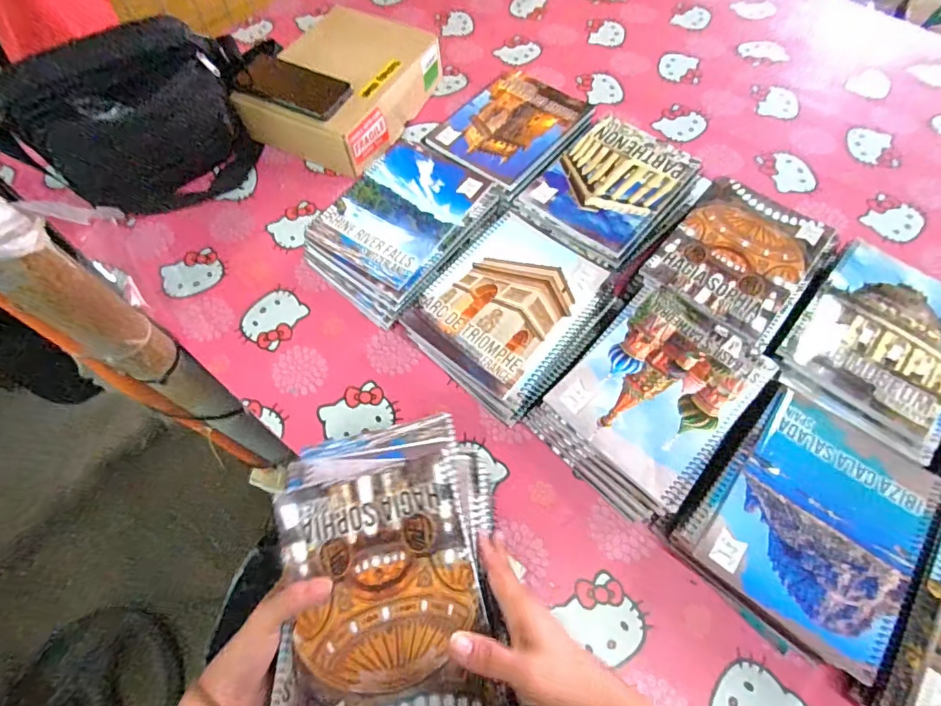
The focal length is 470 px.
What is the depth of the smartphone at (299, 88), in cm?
67.6
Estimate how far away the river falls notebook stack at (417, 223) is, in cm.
60.5
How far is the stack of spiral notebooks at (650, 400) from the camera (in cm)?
50.3
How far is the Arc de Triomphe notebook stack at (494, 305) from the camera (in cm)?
54.7
